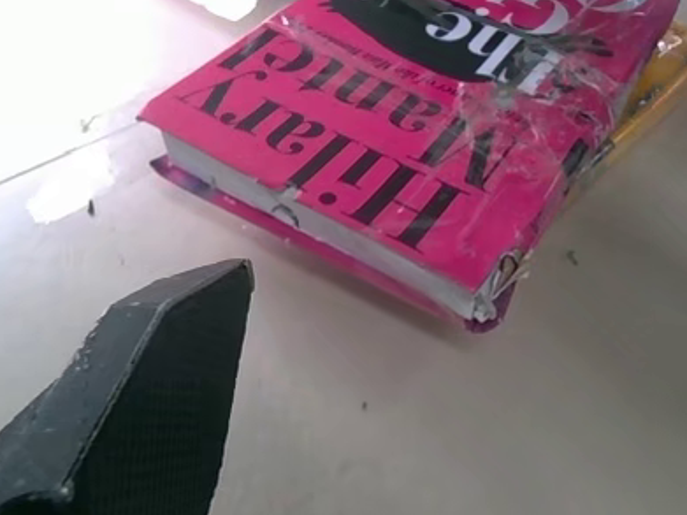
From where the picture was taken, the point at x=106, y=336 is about 76 millimetres away.
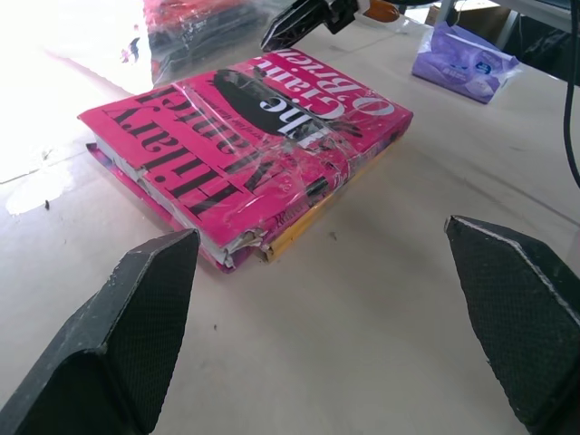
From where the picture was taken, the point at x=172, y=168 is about 219 millimetres away.
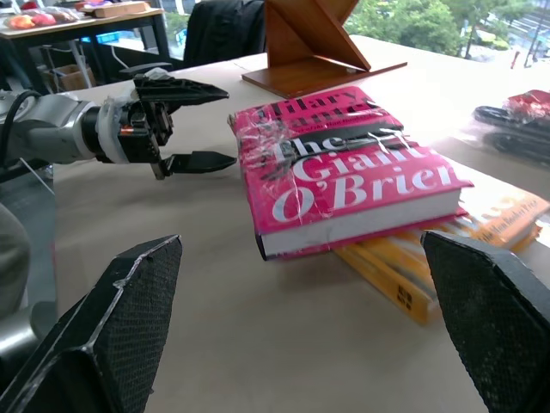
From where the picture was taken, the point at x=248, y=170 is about 282 millimetres away.
